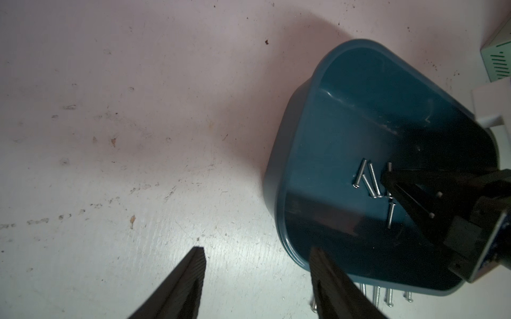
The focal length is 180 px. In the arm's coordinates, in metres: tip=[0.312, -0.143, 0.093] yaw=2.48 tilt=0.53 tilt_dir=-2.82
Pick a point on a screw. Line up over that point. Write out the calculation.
Screw: at (364, 161)
Spot straight below the gripper: (229, 210)
Offset right in the image ≈ 0.159 m
Offset up in the image ≈ 0.043 m
Image right, in the arm's axes = (cos(yaw), sin(yaw)) = (cos(2.48), sin(2.48)) = (-0.789, 0.614)
Image up, in the arm's axes = (-sin(yaw), cos(yaw)) = (-0.614, -0.789)
Move = offset right × image right + offset up × image up = 0.159 × (-0.789, 0.614) + 0.043 × (-0.614, -0.789) = (-0.152, 0.064) m
Goal = tip + move = (0.312, -0.143) + (-0.152, 0.064) = (0.160, -0.079) m
Distance to move = √((-0.152)² + 0.064²) = 0.165 m
Lined up before moving (within 0.02 m)? 0.165 ≥ 0.02, so no
